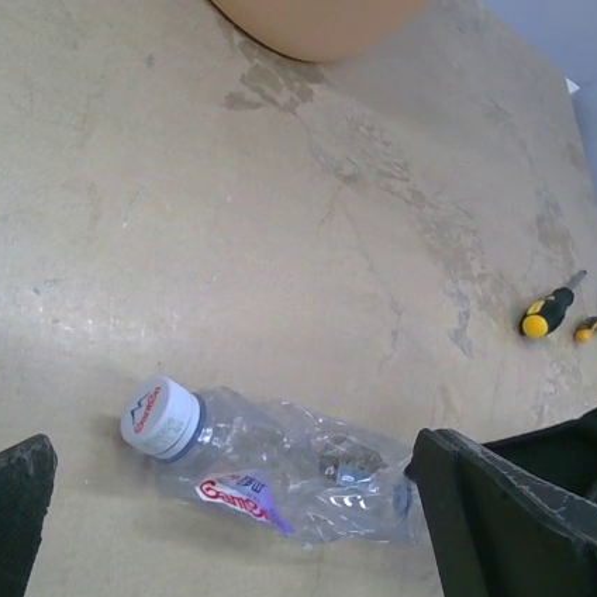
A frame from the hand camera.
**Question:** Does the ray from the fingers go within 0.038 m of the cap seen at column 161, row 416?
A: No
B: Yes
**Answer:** A

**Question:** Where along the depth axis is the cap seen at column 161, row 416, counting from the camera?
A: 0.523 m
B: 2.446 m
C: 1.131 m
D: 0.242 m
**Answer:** D

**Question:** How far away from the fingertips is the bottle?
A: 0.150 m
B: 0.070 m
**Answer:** A

